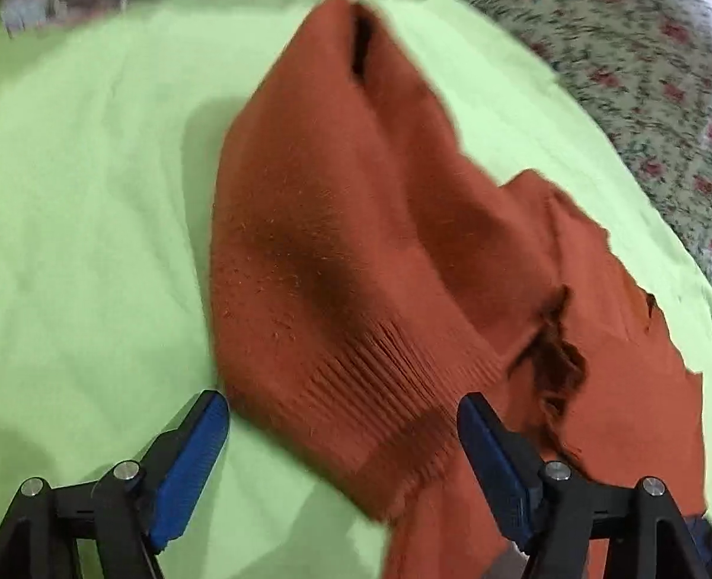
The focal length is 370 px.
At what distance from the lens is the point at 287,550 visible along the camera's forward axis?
0.364 feet

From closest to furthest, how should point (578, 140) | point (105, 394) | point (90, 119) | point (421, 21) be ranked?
point (105, 394) < point (90, 119) < point (421, 21) < point (578, 140)

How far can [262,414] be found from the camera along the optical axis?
0.124 m

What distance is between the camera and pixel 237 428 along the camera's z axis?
12.3 centimetres

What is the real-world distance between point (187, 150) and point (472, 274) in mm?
153

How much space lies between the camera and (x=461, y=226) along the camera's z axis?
0.544 feet

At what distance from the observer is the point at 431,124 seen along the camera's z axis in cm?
15.9

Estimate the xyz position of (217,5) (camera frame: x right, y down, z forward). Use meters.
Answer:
(-0.113, -0.239, 0.225)

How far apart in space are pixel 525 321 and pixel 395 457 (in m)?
0.105

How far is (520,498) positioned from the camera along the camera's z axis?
6.6 centimetres

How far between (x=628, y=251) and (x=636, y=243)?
0.040 m

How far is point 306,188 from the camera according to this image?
126 millimetres

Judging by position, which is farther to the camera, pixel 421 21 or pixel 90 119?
pixel 421 21

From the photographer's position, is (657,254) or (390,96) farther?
(657,254)

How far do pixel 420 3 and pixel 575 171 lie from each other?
0.966ft

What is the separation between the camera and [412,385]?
0.132 m

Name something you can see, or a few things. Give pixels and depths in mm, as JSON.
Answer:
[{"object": "ribbed cuff", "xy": [398, 375], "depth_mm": 131}]

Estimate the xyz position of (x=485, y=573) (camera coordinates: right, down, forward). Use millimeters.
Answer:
(63, 132, 127)
